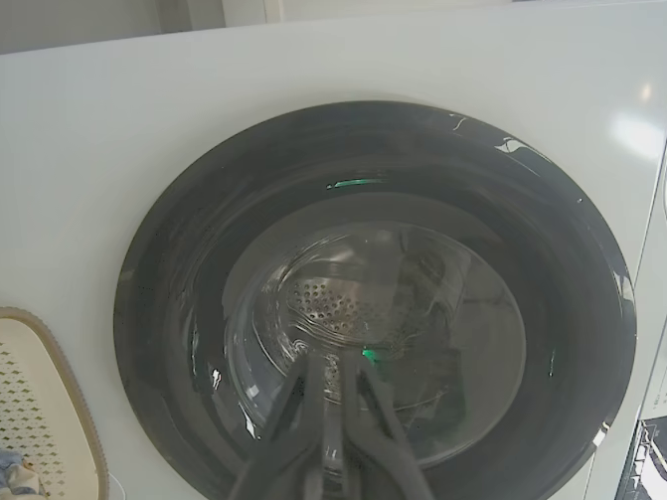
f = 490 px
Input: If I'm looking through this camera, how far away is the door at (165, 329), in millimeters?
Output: 435 mm
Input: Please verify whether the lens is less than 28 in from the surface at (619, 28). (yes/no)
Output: yes
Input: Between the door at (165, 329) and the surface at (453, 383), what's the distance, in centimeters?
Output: 29.0 cm
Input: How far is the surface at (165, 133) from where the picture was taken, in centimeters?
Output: 38.7 cm
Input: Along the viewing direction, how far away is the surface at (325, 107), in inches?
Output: 14.0 in
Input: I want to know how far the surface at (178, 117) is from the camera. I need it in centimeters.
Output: 38.1 cm
